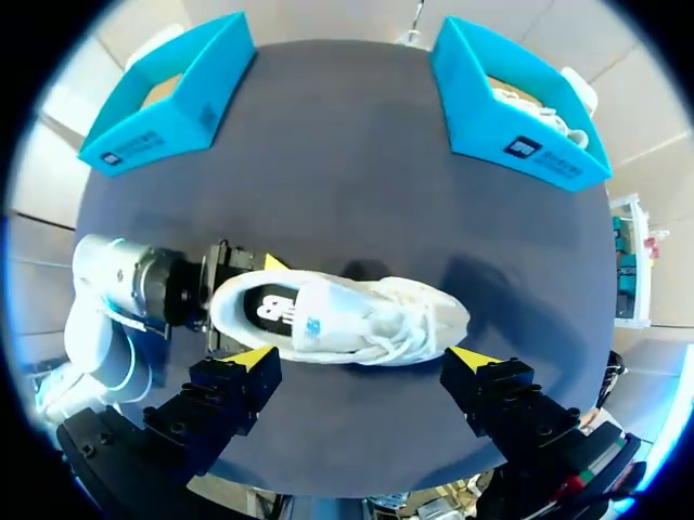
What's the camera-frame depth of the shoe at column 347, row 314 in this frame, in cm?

About 20.2 centimeters.

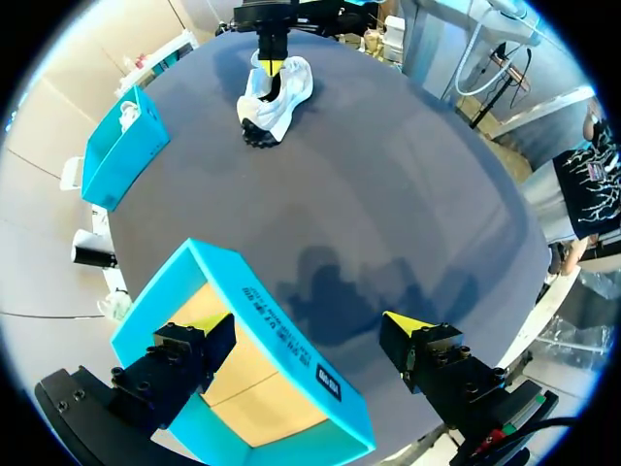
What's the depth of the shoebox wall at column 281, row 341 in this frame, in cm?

About 23.5 centimeters.

